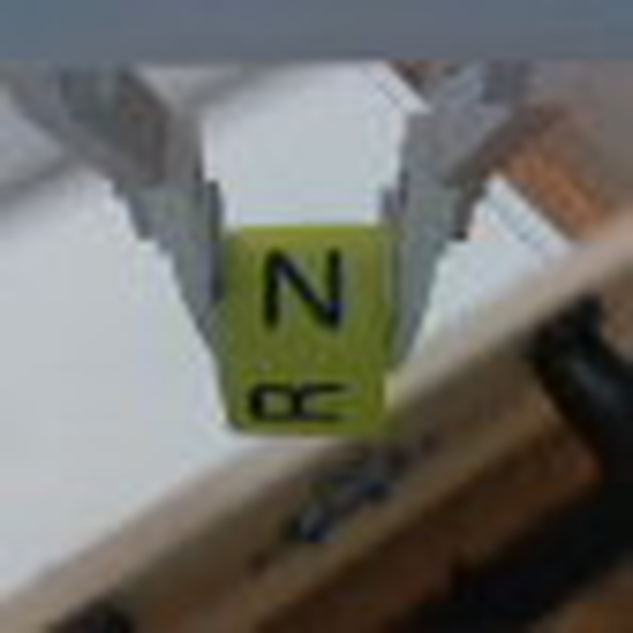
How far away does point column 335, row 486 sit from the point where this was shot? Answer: 11.3 in.
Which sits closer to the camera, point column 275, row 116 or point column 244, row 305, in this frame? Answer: Point column 244, row 305.
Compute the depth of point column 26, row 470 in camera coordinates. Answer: 12.7 in.
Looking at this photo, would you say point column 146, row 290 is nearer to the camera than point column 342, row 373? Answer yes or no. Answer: No.
